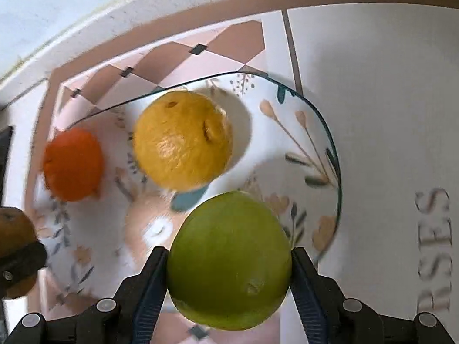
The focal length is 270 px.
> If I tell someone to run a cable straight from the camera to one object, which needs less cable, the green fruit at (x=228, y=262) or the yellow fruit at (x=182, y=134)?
the green fruit
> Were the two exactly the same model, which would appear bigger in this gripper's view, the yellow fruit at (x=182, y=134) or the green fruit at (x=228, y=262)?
the green fruit
